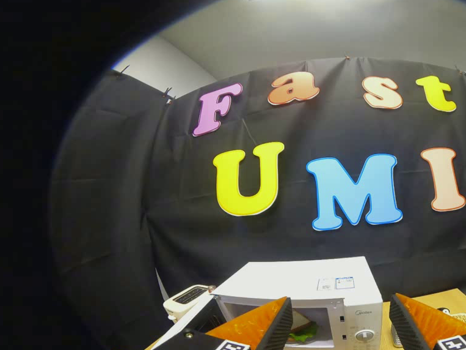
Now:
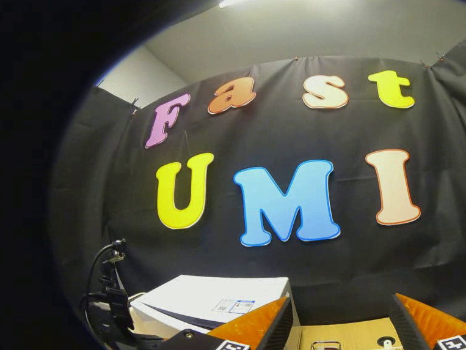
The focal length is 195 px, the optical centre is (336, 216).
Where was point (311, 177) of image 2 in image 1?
[378, 169]
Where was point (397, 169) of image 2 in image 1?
[447, 165]
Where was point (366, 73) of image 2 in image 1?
[413, 77]
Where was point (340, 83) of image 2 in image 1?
[393, 85]
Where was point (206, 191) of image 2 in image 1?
[278, 178]
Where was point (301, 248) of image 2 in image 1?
[368, 231]
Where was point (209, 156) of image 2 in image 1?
[279, 145]
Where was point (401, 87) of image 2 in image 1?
[444, 92]
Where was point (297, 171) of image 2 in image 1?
[366, 162]
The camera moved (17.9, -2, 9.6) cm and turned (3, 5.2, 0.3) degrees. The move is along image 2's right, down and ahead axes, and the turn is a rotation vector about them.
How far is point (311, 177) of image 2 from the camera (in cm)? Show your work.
In image 1: (378, 169)
Lens distortion: too large to triangulate
Depth ≈ 63.9 cm
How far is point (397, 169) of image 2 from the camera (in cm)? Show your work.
In image 1: (447, 165)
Lens distortion: too large to triangulate
Depth ≈ 66.5 cm
